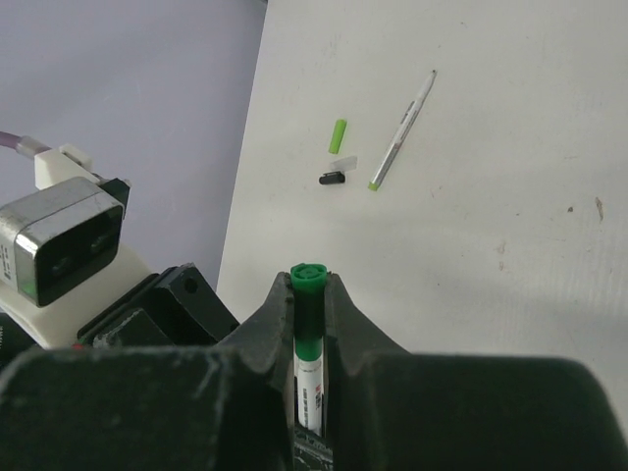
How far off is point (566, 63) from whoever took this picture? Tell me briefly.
11 inches or so.
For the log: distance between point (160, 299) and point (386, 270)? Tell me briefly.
Estimated: 10 inches.
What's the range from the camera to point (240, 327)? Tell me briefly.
Approximately 4 inches.
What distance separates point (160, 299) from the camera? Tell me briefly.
Around 7 inches.
